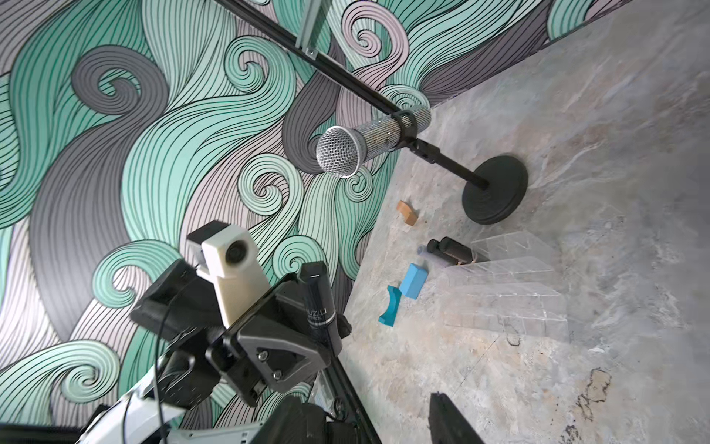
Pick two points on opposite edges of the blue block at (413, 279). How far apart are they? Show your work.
True size ≈ 6.0 cm
Opposite edges: (406, 296), (420, 267)
Apparent size = √((420 - 406)² + (296 - 267)²) = 32 px
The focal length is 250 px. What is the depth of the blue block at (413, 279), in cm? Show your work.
Distance = focal length · true size / apparent size = 250 · 6.0 / 32 = 46.9 cm
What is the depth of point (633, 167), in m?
0.252
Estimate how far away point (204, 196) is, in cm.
61.7
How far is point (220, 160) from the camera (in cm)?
62.5
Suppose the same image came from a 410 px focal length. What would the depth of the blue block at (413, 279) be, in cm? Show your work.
Distance = focal length · true size / apparent size = 410 · 6.0 / 32 = 76.9 cm
